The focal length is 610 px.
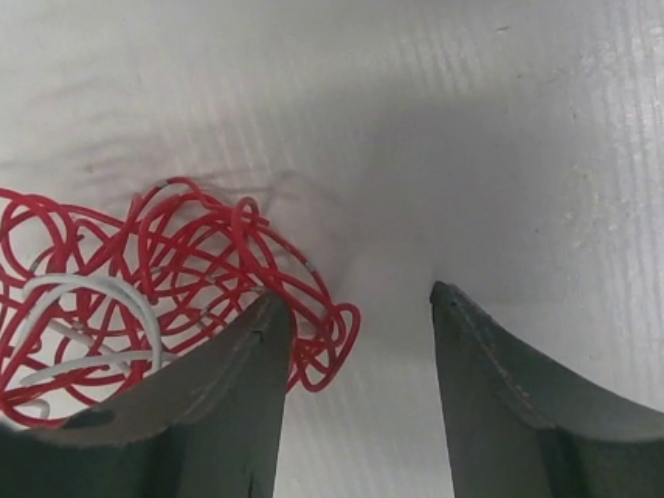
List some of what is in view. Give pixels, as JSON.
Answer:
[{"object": "cables", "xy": [179, 250]}]

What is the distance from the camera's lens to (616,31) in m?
0.12

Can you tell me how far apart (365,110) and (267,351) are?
0.202 ft

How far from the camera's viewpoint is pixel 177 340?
0.17m

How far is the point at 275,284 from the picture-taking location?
0.515 ft

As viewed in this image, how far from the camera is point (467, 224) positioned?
143 millimetres

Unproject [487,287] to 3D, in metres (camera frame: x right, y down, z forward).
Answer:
(0.038, 0.009, 0.146)

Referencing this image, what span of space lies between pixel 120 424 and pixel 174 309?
9.6 centimetres

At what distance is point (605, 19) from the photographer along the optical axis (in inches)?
4.79

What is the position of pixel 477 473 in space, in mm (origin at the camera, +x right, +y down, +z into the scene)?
(24, 38, 101)

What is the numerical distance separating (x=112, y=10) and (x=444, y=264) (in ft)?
0.35

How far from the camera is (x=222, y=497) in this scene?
0.09 m

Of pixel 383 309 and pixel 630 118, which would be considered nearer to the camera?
pixel 630 118

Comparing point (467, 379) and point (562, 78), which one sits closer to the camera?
point (467, 379)

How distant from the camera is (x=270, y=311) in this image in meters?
0.13

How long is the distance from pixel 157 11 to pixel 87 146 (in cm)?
4.3

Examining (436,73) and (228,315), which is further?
(228,315)

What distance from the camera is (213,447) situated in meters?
0.08
